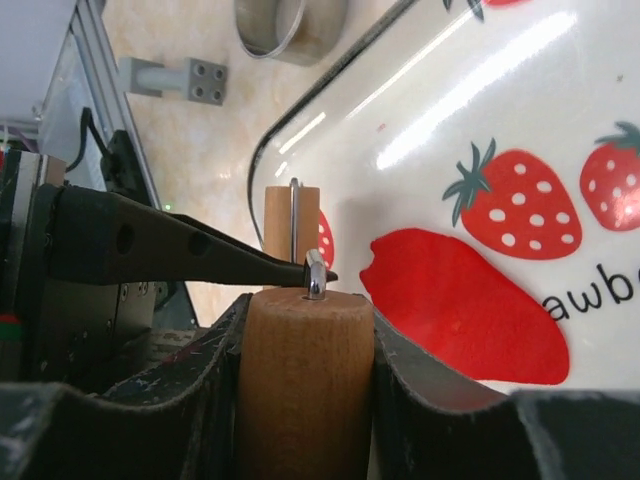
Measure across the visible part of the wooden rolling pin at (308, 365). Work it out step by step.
Physical span ≈ 2.7 cm
Endpoints: (240, 363), (372, 368)
Span in pixels = √((372 - 240)² + (368 - 363)²) = 132 px
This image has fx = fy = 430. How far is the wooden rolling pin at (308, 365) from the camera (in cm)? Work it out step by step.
Distance = focal length × physical span / span in pixels = 430 × 2.7 / 132 = 8.8 cm
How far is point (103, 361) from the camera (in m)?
0.139
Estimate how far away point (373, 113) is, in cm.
24.7
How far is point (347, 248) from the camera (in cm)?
26.8
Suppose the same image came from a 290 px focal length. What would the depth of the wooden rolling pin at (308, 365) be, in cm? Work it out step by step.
Distance = focal length × physical span / span in pixels = 290 × 2.7 / 132 = 5.9 cm
